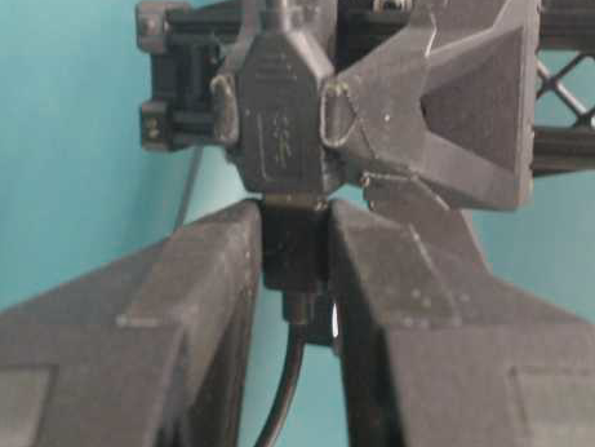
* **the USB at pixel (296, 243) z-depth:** 13.1 centimeters
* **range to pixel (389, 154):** 10.7 centimeters
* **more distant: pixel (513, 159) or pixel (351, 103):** pixel (513, 159)
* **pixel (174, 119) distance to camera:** 19.3 centimeters
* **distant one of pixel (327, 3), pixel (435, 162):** pixel (327, 3)
